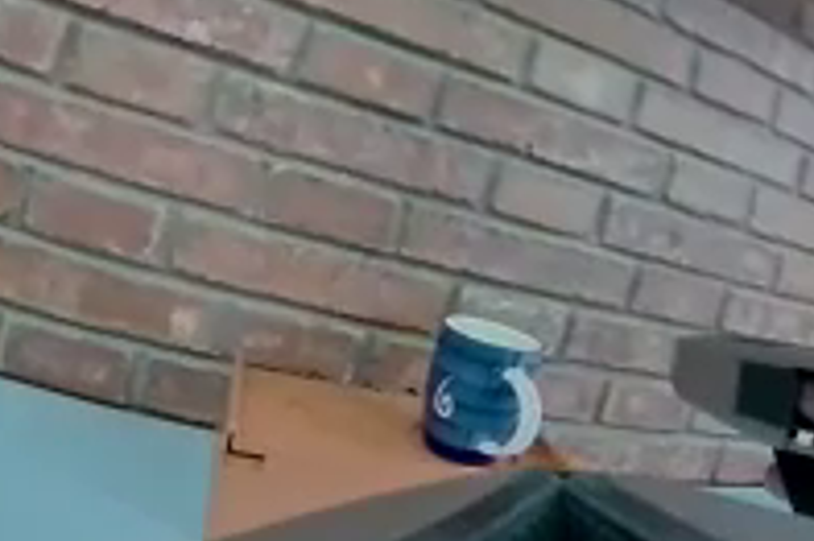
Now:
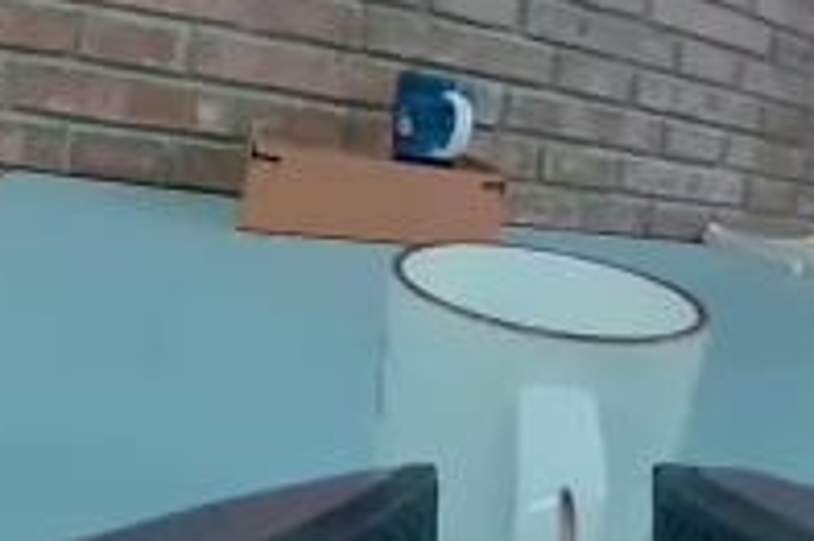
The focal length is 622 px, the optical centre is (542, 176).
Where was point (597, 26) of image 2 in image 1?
[689, 235]
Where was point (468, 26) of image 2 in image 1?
[534, 232]
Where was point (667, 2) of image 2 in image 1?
[771, 205]
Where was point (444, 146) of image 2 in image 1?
[497, 441]
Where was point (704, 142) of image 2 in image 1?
hidden
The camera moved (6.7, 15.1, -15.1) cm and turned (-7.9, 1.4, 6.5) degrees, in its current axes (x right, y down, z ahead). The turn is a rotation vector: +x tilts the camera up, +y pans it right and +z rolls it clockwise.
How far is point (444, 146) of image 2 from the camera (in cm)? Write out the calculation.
Match in image 1: (497, 441)
Lens distortion: too large to triangulate
Depth ≈ 56.7 cm
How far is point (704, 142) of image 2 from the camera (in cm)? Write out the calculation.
Match in image 1: hidden, so can't triangulate
Depth ≈ 88.7 cm
